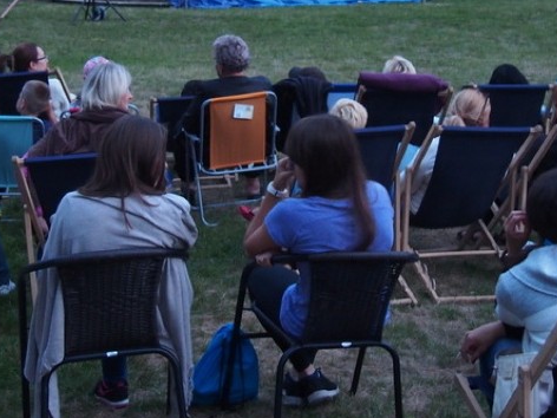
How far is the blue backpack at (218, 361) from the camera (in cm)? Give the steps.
Endpoints: (231, 322), (232, 406)
True span ≈ 26.8 cm
Span in the image = √((232 - 231)² + (406 - 322)²) = 84 px
Focal length ≈ 1160 px
Distance = focal length · true span / span in the image = 1160 · 26.8 / 84 = 370.1 cm
